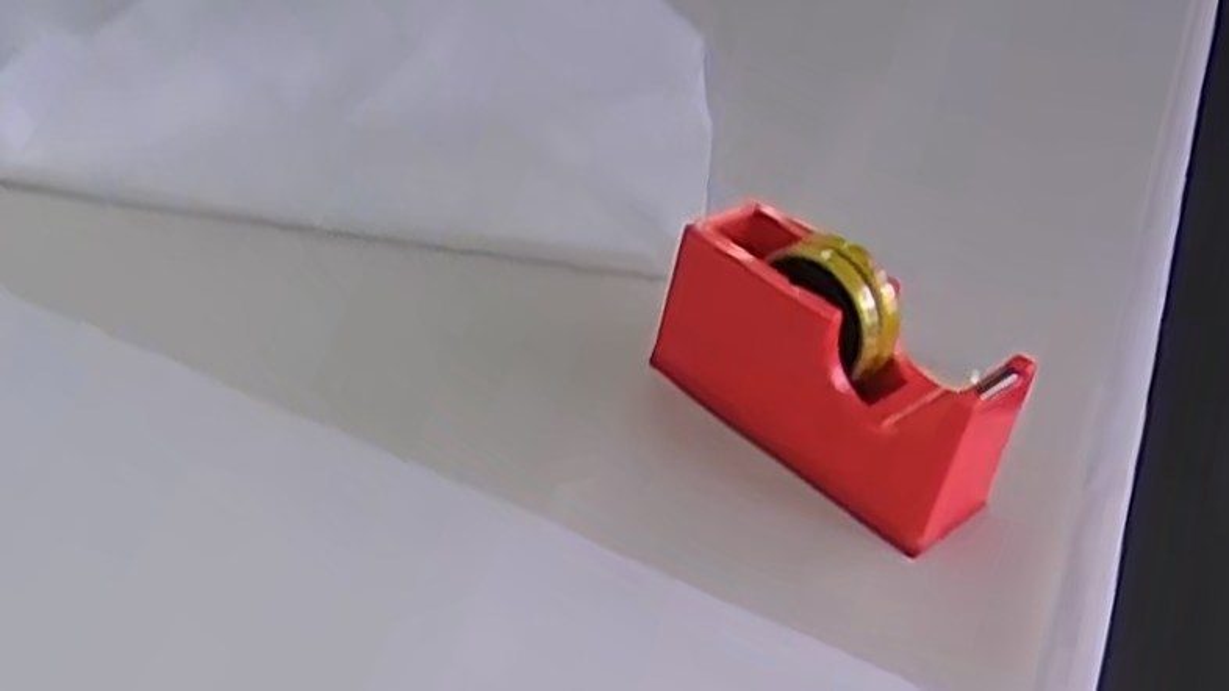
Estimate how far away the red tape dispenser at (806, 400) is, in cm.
72.7
